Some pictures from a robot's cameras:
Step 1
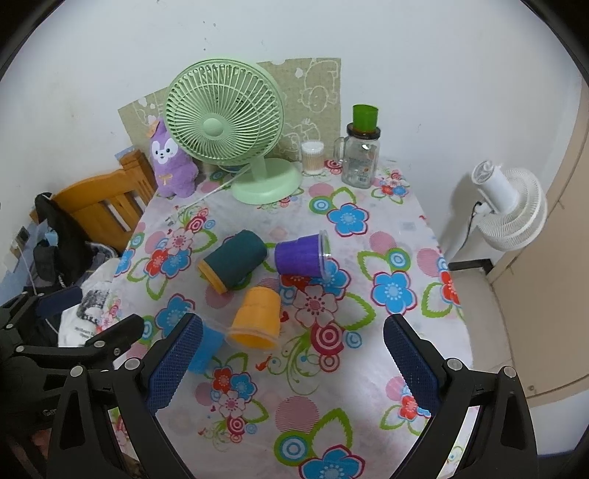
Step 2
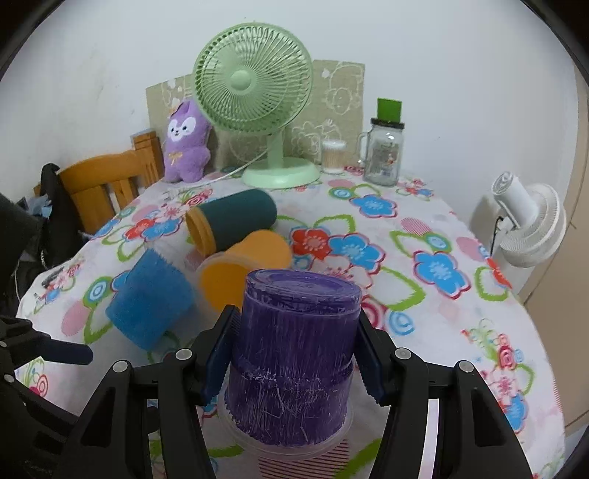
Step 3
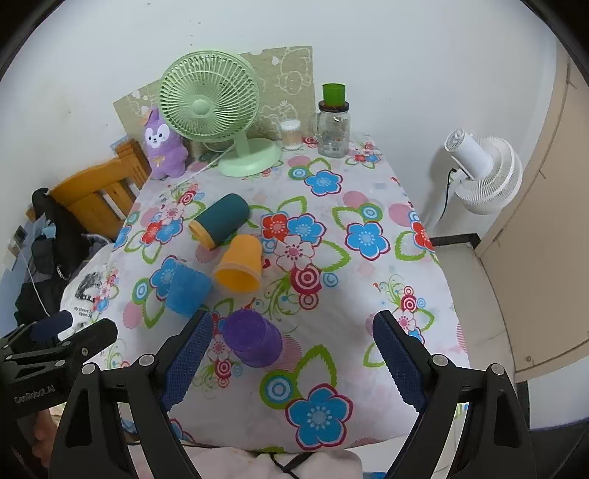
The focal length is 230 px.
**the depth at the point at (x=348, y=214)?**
I'd estimate 42.0 centimeters.

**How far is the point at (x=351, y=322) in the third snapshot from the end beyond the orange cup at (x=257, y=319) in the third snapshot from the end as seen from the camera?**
About 4.8 centimeters.

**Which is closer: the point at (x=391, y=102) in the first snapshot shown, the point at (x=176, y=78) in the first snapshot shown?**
The point at (x=176, y=78) in the first snapshot shown is closer to the camera.

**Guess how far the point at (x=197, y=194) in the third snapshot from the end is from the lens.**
The point at (x=197, y=194) in the third snapshot from the end sits about 54.6 centimeters away.

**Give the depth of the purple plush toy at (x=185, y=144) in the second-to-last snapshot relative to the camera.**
Maybe 44.9 centimeters.

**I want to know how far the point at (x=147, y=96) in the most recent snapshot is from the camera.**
Estimated at 43.6 centimeters.

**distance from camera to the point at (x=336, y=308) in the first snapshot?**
I'd estimate 33.5 centimeters.

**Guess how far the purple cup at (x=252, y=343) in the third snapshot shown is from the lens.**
Its depth is about 22.8 centimeters.

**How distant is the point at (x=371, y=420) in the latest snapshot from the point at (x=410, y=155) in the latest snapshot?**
~79.0 centimeters

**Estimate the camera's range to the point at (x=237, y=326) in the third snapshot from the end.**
The point at (x=237, y=326) in the third snapshot from the end sits about 25.9 centimeters away.

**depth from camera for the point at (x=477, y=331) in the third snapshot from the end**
87.6 centimeters or so.

